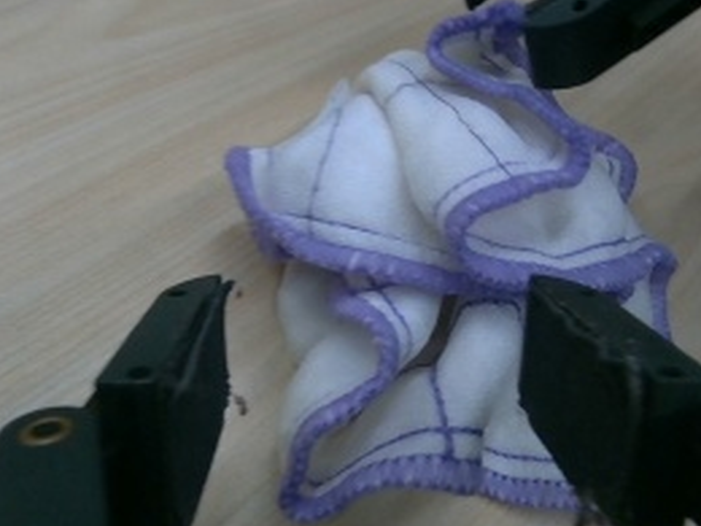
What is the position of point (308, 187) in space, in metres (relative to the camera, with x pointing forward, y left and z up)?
(0.126, 0.009, 0.016)

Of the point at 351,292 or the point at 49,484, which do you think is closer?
the point at 49,484

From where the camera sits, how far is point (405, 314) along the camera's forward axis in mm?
121

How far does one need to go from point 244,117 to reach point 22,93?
0.068 metres

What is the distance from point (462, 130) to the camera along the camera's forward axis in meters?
0.129

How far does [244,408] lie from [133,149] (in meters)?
0.088

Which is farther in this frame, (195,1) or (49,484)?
(195,1)

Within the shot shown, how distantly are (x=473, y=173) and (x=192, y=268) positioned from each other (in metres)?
0.078

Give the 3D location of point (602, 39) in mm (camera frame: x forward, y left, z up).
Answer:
(131, -55, 49)

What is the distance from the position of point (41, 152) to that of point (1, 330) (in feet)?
0.192

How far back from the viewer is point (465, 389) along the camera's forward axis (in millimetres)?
125

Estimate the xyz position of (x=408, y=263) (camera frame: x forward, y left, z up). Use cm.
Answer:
(12.3, -1.2, 0.0)

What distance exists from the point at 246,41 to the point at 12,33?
0.079 metres

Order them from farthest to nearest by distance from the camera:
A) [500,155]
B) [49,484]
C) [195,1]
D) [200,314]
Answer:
[195,1]
[500,155]
[200,314]
[49,484]

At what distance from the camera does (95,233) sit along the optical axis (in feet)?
0.507

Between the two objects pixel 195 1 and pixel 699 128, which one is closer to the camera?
pixel 195 1

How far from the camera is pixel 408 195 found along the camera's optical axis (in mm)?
129

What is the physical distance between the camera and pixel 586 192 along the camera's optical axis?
0.137 m

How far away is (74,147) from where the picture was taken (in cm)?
17.0

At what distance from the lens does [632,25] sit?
0.132 metres

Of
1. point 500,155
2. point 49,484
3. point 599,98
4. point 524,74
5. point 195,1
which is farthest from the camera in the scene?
point 599,98

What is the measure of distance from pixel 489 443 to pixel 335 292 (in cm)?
5.1

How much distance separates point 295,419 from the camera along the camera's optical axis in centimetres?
11.4
